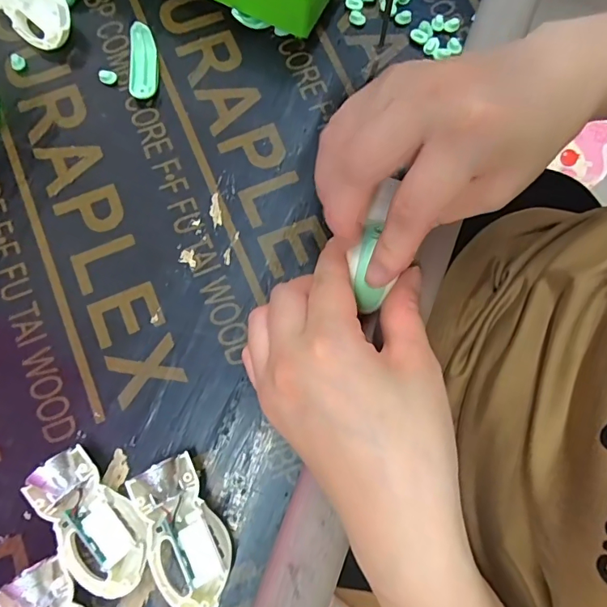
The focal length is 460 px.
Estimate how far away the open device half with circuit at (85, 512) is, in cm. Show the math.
Edges: (46, 461), (134, 589)
Real span: about 7.2 cm
Span in the image = sqrt((134 - 46)^2 + (589 - 461)^2) = 155 px
Depth = focal length * real span / span in the image = 460 * 7.2 / 155 = 21.4 cm
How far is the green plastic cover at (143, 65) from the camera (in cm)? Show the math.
Edges: (143, 23), (143, 100)
Real span: about 4.5 cm
Span in the image = 100 - 23 = 77 px
Depth = focal length * real span / span in the image = 460 * 4.5 / 77 = 26.9 cm
